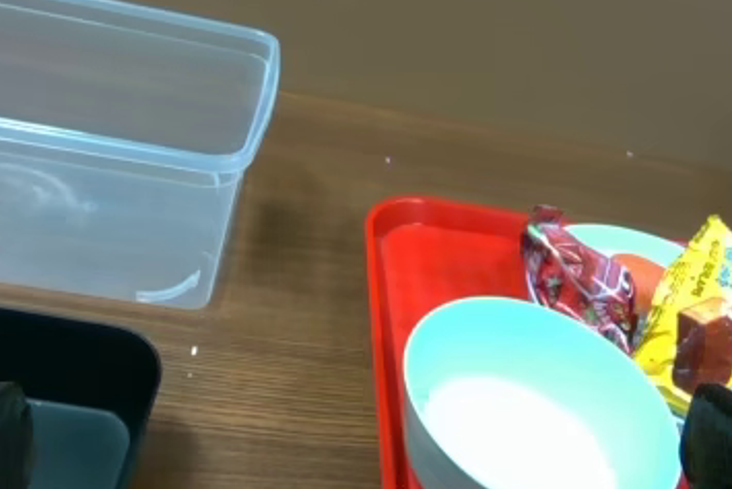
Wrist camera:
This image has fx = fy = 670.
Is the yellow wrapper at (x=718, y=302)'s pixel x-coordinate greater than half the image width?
yes
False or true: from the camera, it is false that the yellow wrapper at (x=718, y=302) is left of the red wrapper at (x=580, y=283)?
true
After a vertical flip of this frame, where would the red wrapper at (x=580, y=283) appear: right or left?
right
